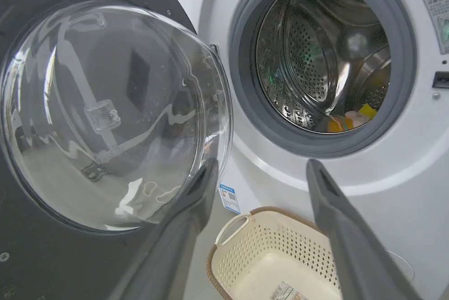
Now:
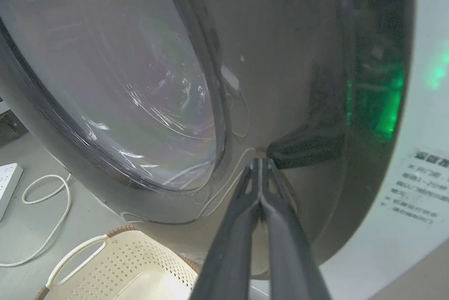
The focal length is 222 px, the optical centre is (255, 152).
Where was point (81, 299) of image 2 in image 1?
[229, 264]
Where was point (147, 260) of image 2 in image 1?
[270, 245]
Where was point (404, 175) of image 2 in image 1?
out of view
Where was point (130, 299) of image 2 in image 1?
[259, 275]
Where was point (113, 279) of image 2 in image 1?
[247, 256]
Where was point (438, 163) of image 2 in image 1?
out of view
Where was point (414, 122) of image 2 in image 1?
out of view
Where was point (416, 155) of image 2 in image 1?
out of view
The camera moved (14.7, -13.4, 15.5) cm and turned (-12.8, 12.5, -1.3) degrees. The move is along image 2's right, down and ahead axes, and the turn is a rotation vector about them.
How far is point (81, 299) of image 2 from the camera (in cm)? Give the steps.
In image 1: (229, 264)
Lens distortion: too large to triangulate
Estimated depth: about 41.0 cm
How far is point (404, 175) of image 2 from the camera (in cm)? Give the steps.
In image 1: out of view, so can't triangulate
Estimated depth: about 11.5 cm
